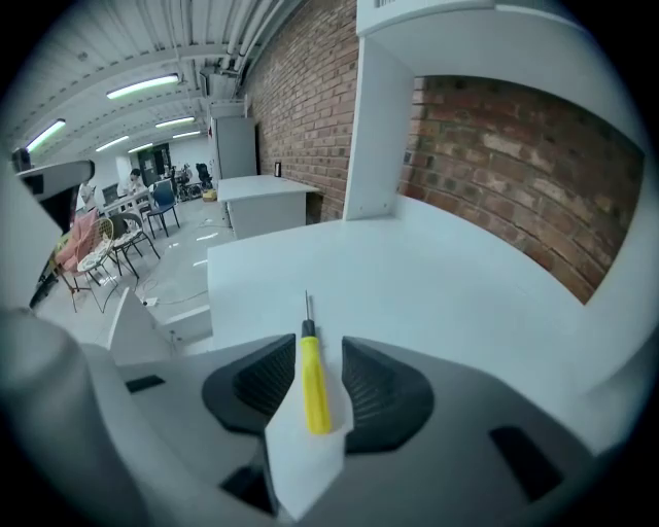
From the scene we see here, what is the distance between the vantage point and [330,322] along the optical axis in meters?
0.18

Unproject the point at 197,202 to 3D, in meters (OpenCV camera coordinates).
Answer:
(-3.337, -1.581, 3.352)

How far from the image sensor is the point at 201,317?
0.30 meters

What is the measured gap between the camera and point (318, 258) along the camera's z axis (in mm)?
287

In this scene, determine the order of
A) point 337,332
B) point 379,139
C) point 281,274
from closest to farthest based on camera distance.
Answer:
point 337,332
point 281,274
point 379,139

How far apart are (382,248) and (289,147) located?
4.371 ft

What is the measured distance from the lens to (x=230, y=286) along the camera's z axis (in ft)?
0.69

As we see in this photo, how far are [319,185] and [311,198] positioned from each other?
0.15 metres

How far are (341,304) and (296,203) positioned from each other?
2.854 feet

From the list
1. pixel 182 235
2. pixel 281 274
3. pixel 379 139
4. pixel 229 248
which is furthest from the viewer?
pixel 182 235

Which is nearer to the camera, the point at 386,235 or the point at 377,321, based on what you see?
the point at 377,321

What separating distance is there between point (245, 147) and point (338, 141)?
5.427 feet

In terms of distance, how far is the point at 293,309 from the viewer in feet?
0.64

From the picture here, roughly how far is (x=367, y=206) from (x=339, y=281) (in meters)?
0.33

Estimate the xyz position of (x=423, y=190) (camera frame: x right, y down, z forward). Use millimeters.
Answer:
(375, -261, 489)

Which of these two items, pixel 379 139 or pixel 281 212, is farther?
pixel 281 212

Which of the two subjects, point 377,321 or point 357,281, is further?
point 357,281

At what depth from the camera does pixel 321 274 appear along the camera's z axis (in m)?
0.26

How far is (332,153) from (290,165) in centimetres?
58.9

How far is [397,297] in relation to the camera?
0.733 ft

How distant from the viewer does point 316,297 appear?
0.21 m

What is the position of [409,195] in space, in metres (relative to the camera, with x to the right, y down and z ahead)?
(0.343, -0.262, 0.541)

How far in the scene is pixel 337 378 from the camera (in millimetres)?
131
